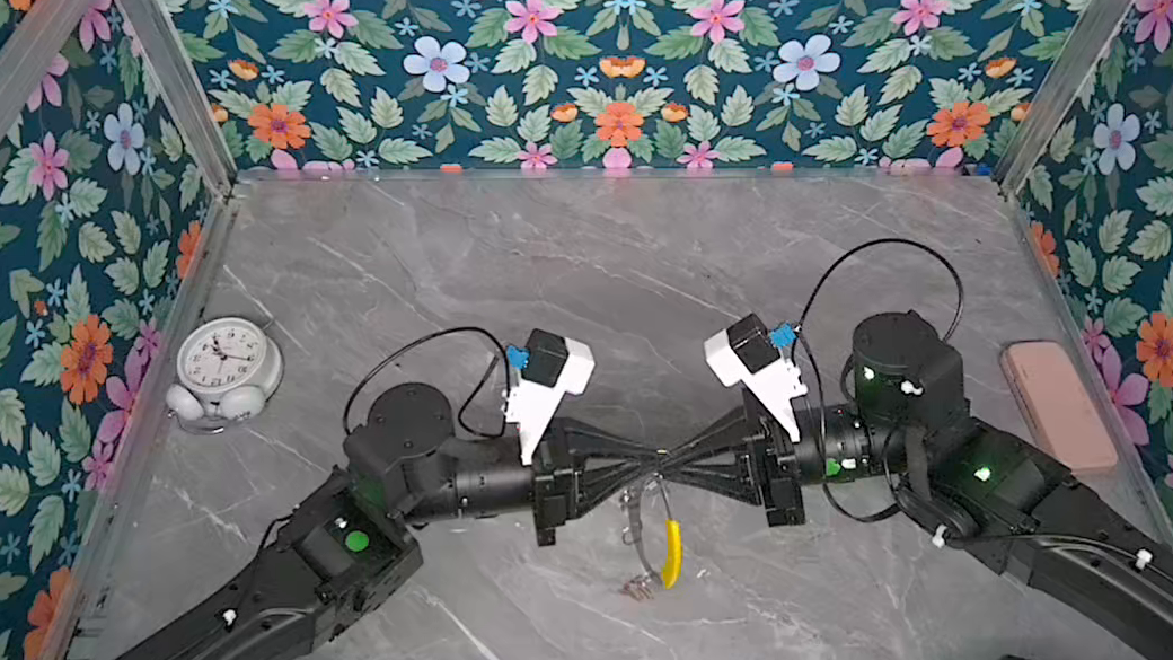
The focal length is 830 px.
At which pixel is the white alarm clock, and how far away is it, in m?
(226, 367), 0.977 m
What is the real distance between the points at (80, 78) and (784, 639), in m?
0.97
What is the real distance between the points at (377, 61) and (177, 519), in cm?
61.3
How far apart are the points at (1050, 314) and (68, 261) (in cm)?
123.8
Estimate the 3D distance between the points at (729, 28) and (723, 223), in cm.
27.6
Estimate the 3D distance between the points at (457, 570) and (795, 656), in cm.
35.4
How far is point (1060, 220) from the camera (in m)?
1.16
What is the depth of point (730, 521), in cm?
91.0
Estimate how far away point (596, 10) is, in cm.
105.7
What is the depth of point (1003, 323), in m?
1.08
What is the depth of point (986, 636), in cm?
83.2
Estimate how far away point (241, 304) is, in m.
1.10
